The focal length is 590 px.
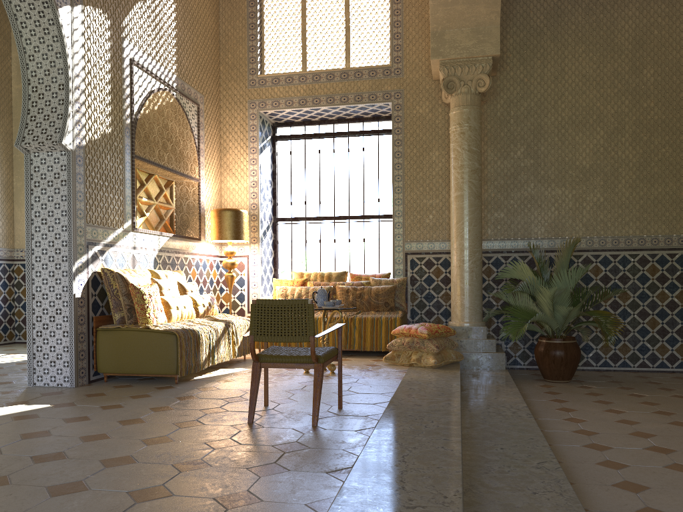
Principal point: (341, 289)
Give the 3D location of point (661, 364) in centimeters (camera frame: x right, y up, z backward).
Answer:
(594, -140, -1097)

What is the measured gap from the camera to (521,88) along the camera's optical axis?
11379 millimetres

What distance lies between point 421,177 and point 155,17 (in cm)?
557

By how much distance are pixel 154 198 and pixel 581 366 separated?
8.46 meters

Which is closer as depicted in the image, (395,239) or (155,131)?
(155,131)

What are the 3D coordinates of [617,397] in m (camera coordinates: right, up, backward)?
(4.07, -1.60, -8.72)

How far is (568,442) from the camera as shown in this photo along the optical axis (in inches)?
248

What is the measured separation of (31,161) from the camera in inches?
308

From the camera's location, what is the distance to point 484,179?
11545 millimetres

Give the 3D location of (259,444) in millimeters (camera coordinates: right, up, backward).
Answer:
(-688, -1309, -4973)

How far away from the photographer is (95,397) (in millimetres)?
7115

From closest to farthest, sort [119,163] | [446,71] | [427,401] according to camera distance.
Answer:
[427,401] < [119,163] < [446,71]

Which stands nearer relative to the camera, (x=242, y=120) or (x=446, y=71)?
(x=446, y=71)

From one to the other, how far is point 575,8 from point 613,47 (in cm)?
104

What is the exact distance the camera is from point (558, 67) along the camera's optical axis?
11254 millimetres

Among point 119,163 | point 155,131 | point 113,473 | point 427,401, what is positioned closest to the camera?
point 113,473

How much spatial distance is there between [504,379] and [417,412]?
11.9 ft

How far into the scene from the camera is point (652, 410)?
25.6ft

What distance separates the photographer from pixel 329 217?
43.1 feet

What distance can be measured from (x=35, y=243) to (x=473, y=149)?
7312mm

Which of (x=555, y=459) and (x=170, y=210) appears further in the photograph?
(x=170, y=210)

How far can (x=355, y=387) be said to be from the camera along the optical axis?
25.1 feet

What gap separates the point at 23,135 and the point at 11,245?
684 cm
